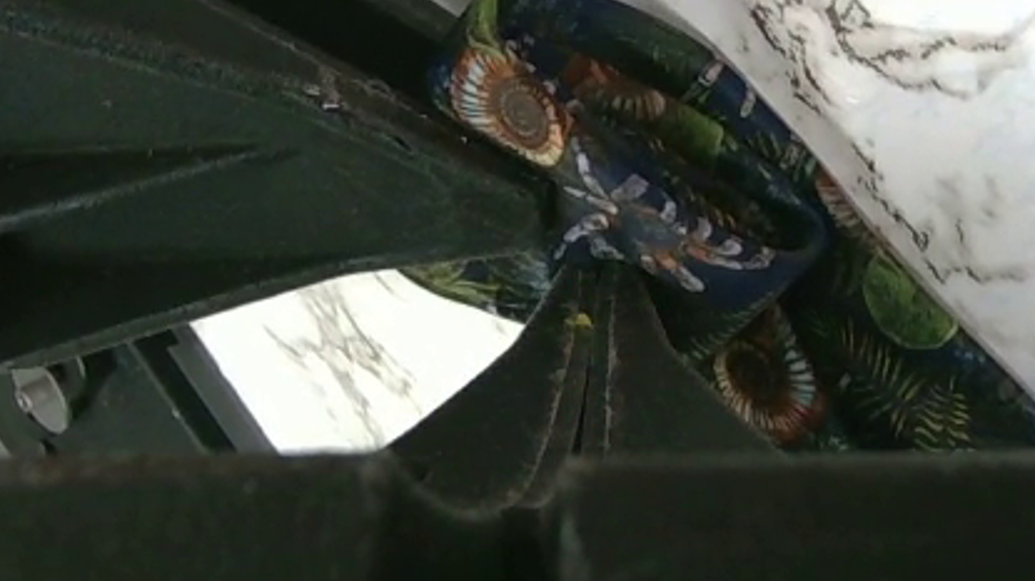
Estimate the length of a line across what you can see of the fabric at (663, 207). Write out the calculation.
Real size ≈ 8.4 cm
Opposite edges: (440, 108), (987, 352)
Size in pixels = √((987 − 440)² + (352 − 108)²) = 599 px
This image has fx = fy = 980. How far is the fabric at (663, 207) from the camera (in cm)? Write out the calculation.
Distance = focal length × real size ÷ size in pixels = 980 × 8.4 ÷ 599 = 13.7 cm
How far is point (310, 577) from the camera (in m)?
0.03
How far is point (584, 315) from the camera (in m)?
0.12
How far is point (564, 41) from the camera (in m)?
0.13
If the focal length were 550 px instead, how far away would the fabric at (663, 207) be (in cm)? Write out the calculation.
Distance = focal length × real size ÷ size in pixels = 550 × 8.4 ÷ 599 = 7.7 cm
